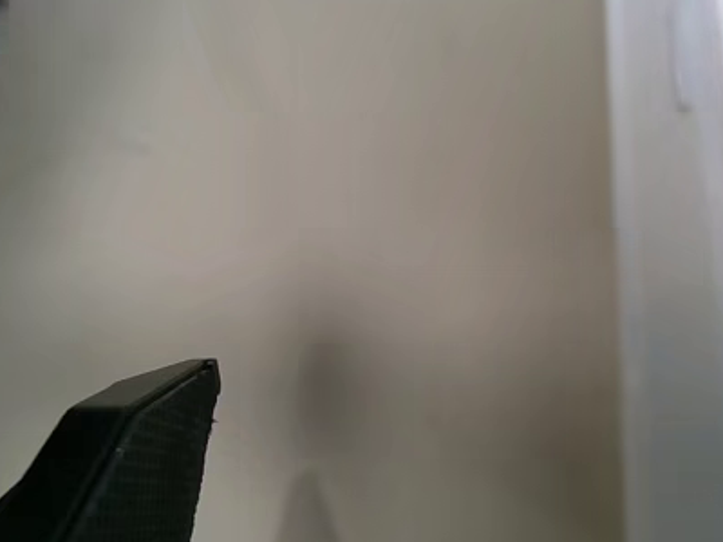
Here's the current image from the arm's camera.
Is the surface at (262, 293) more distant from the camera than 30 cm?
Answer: No.
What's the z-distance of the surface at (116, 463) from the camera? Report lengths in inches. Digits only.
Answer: 2.7
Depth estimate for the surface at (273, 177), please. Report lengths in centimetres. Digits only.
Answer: 15.4
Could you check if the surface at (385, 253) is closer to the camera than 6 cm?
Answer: No.
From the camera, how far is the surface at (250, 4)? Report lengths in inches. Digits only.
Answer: 6.9
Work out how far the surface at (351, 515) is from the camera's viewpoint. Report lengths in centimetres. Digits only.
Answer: 12.1
